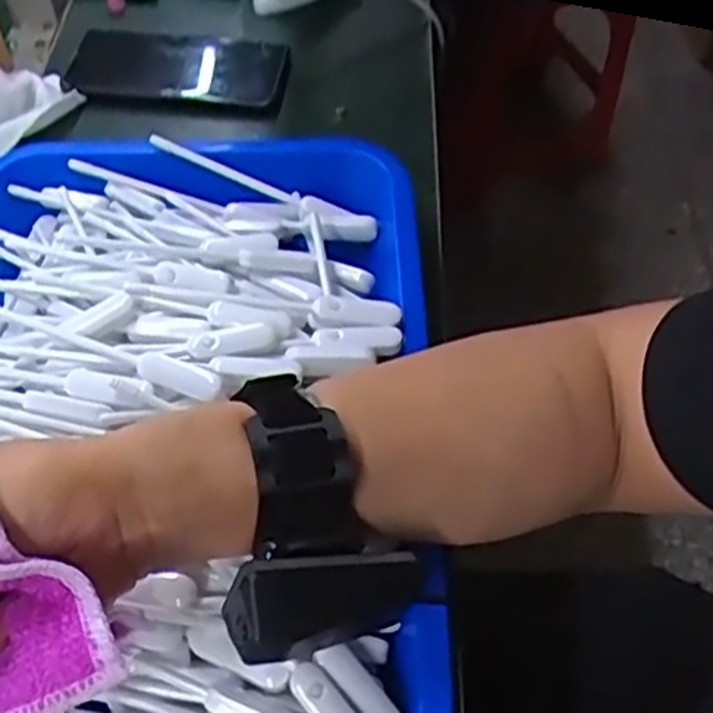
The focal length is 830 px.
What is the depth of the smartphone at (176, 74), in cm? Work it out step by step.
Edge pixels: (71, 61), (283, 78)
Actual size across the view ≈ 16.3 cm
Size in the image = sqrt((283 - 71)^2 + (78 - 61)^2) = 213 px
Depth = focal length * actual size / size in the image = 830 * 16.3 / 213 = 63.5 cm
